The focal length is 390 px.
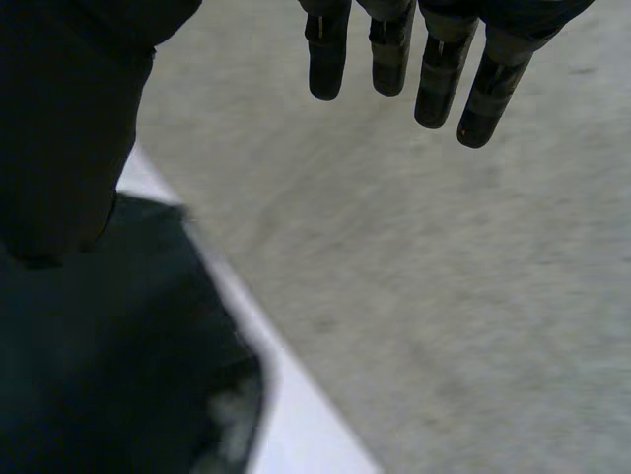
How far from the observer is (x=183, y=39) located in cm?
70.3

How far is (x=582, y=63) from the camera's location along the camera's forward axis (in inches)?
19.97

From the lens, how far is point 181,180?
0.692 m

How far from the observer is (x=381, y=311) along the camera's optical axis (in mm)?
576

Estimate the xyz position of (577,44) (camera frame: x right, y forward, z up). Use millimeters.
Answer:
(352, 510, 250)

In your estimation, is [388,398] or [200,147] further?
[200,147]

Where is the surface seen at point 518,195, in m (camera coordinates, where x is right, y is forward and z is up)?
(0.280, 0.525, 0.052)

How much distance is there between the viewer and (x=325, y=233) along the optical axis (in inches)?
23.89

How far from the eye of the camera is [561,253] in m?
0.506

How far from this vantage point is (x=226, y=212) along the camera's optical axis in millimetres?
662

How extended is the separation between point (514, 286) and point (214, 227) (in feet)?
1.546

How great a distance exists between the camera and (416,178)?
56.7 centimetres

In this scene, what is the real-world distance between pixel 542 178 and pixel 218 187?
494 millimetres

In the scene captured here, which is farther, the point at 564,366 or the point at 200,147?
the point at 200,147

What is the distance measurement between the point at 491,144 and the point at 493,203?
8.3 cm

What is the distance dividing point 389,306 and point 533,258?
20.4 centimetres

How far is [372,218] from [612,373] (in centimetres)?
36.4

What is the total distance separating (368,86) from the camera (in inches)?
23.41

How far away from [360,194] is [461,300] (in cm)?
21.1

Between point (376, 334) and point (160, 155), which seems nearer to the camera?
point (376, 334)

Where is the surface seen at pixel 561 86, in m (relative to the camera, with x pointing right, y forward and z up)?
(0.333, 0.514, 0.197)
